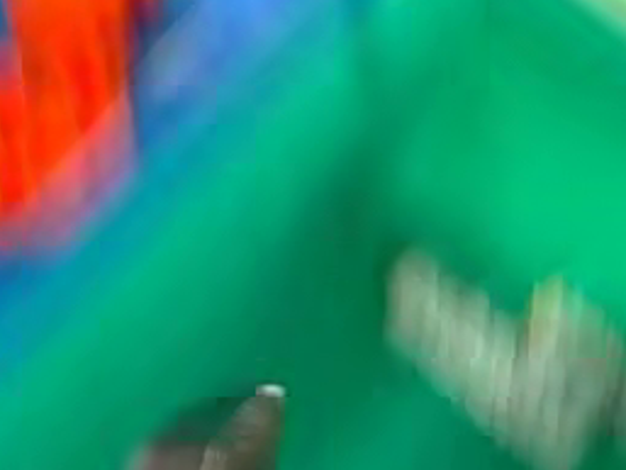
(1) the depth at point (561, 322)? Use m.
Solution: 0.197 m.
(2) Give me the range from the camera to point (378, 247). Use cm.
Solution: 20.0 cm.
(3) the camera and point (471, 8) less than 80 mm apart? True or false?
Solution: False.
